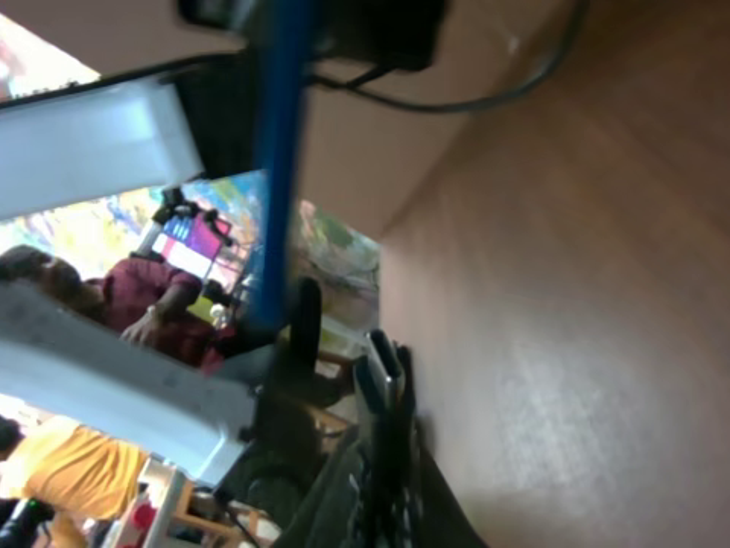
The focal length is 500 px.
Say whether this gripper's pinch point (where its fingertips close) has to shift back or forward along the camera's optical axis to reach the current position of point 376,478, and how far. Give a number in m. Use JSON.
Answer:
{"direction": "back", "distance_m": 0.020}

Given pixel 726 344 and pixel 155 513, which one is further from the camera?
pixel 155 513

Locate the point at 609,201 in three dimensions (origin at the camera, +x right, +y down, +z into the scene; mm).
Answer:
(200, -59, 391)

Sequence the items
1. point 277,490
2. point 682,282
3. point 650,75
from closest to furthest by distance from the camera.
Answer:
point 682,282, point 277,490, point 650,75

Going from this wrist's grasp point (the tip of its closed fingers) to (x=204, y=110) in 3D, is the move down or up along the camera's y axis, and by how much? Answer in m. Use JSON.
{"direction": "up", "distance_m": 0.124}

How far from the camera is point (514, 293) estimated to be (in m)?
0.449

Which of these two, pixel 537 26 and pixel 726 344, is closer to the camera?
pixel 726 344

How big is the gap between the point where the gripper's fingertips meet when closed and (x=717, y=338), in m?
0.251

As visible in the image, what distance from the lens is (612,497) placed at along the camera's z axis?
0.894ft

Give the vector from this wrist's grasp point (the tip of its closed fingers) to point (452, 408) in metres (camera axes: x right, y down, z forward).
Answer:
(0.076, 0.090, 0.358)

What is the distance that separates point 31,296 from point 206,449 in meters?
0.163

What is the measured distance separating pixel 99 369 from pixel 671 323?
0.374 m

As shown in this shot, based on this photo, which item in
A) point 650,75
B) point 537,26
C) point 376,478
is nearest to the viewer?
point 376,478

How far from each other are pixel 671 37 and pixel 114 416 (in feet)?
1.788

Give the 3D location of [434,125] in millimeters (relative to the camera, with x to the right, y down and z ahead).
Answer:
(114, -241, 795)

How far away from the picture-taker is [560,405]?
337 millimetres

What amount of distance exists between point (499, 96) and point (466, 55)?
88mm

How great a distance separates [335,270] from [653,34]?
2.437 meters

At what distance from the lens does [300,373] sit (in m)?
1.718

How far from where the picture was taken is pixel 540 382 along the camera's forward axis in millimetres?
366

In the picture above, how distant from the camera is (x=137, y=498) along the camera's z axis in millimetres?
1446

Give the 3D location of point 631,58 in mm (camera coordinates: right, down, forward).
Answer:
(256, -206, 455)

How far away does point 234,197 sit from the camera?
8.344ft

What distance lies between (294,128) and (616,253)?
1.059 feet

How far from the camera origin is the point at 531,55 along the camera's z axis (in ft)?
2.217

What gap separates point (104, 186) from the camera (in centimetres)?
29.2

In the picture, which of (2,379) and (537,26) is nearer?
(2,379)
